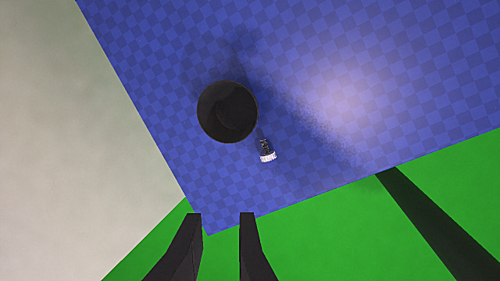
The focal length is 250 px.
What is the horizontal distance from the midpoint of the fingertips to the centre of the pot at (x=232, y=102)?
8.7 centimeters
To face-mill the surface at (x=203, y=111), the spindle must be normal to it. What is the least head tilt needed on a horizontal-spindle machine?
8°
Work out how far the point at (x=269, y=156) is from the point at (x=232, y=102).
11.7 centimeters
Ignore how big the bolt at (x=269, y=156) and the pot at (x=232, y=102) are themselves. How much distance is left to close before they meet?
2.7 centimeters
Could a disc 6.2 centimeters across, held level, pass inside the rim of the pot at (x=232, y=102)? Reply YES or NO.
YES
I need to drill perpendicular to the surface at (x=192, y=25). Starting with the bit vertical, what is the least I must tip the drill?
0°
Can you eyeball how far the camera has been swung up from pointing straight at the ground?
17°
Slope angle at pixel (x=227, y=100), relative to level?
0°
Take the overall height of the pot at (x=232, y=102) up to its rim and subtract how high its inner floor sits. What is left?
5.9 centimeters
